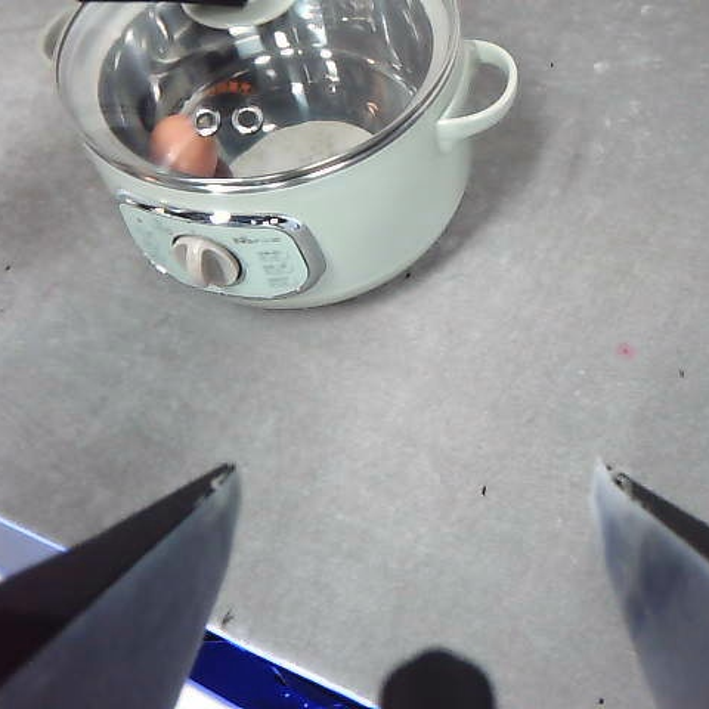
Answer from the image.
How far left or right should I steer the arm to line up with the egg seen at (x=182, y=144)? left 15.6 centimetres
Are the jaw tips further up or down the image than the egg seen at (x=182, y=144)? down
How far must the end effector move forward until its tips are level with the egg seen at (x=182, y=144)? 33.1 centimetres
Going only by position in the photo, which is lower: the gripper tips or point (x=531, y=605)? point (x=531, y=605)
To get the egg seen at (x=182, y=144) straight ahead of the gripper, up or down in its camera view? up
